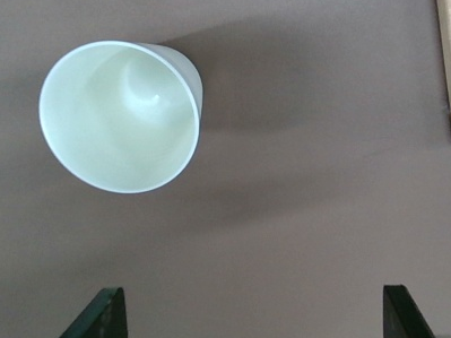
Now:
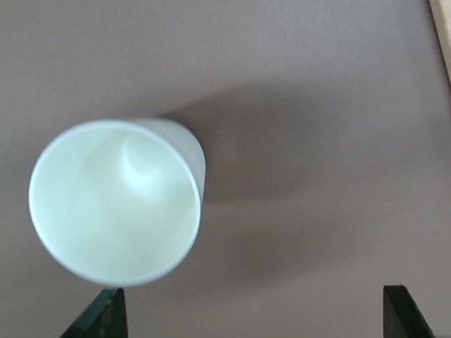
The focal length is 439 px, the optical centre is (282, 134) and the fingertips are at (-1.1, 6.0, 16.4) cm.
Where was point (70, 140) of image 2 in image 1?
[78, 56]
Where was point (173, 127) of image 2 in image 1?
[175, 53]
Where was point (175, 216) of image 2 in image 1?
[174, 136]
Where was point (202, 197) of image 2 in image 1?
[200, 120]
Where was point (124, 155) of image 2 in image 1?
[126, 79]
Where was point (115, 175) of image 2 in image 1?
[117, 97]
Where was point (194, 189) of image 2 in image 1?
[196, 110]
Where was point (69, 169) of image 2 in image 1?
[76, 84]
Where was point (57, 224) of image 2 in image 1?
[63, 134]
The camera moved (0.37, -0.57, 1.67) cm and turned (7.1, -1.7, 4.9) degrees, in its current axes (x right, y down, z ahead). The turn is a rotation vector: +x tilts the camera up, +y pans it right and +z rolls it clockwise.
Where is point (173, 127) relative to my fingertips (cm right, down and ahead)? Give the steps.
Match in image 1: (175, 53)
Lens distortion: small
Corrected for the turn = (175, 53) rotated by (-7.1, 1.7, -4.9) degrees = (186, 117)
Disparity in x = 186 − 173 = 13 px
Pixels from centre = 186 − 282 = -96 px
Depth = (focal length × move right − pixels from centre × move ahead) / disparity = (439 × 0.37 − (-96) × 1.67) / 13 = (162.43 − (-160.32)) / 13 = 322.75 / 13 = 24.8 cm
Right of the camera = (x − centre x) × depth / focal length = (173 − 282) × 24.8 / 439 = -6.2 cm
Down from the camera = (y − centre y) × depth / focal length = (127 − 134) × 24.8 / 439 = -0.4 cm
Offset = (right, down, depth) − fingertips = (-6.2, -0.4, 24.8) − (-1.1, 6.0, 16.4) = (-5.1, -6.4, 8.4) cm
Would closing now pinch that exact spot? no
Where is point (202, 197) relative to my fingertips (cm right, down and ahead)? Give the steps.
Match in image 1: (200, 120)
Lens distortion: small
Corrected for the turn = (200, 120) rotated by (-7.1, 1.7, -4.9) degrees = (214, 181)
Disparity in y = 181 − 197 = -16 px
Pixels from centre = 181 − 134 = 47 px
Depth = (focal length × move down − pixels from centre × move ahead) / disparity = (439 × (-0.57) − 47 × 1.67) / (-16) = (-250.23 − 78.49) / (-16) = -328.72 / (-16) = 20.5 cm
Right of the camera = (x − centre x) × depth / focal length = (202 − 282) × 20.5 / 439 = -3.7 cm
Down from the camera = (y − centre y) × depth / focal length = (197 − 134) × 20.5 / 439 = 2.9 cm
Offset = (right, down, depth) − fingertips = (-3.7, 2.9, 20.5) − (-1.1, 6.0, 16.4) = (-2.6, -3.1, 4.1) cm
Would closing now pinch that exact spot? no
